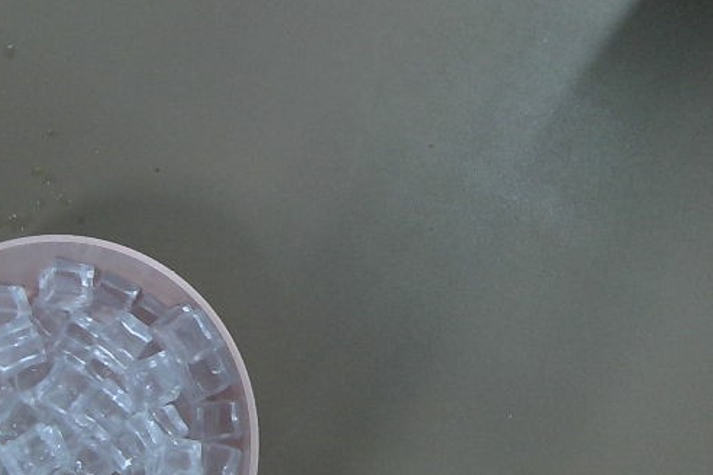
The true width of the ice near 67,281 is 2.7 cm.
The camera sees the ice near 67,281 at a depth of 35.1 cm.
